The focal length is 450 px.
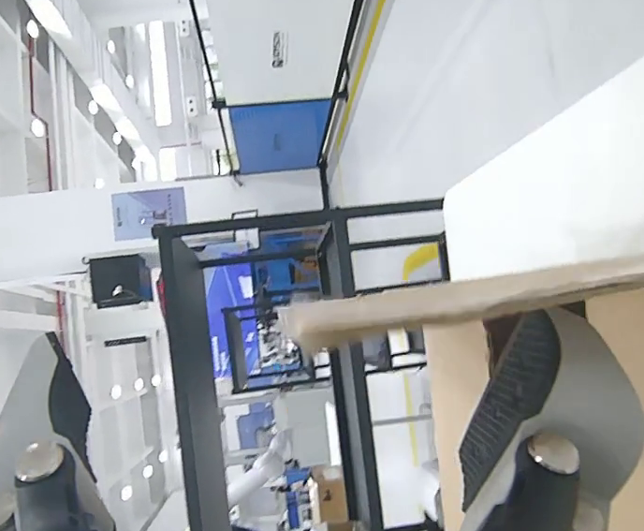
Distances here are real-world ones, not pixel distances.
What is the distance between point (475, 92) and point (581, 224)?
1.62 metres

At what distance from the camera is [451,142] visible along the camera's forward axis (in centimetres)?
212.7

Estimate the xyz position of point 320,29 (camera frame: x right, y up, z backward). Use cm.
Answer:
(-3.1, 153.5, -305.0)

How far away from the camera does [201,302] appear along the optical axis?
1112 mm

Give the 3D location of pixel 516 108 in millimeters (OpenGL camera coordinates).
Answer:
(654, 522, -1583)

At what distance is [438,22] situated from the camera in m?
2.12

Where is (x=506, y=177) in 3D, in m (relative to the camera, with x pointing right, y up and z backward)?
(0.211, 0.096, -0.538)

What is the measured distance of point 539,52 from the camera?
4.641 feet

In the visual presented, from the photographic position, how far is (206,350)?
1.10m

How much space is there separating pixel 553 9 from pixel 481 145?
23.14 inches

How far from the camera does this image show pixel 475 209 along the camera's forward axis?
0.63 meters

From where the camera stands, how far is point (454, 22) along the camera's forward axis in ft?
6.43

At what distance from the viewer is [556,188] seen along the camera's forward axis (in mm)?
449

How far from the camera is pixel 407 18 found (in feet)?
8.12
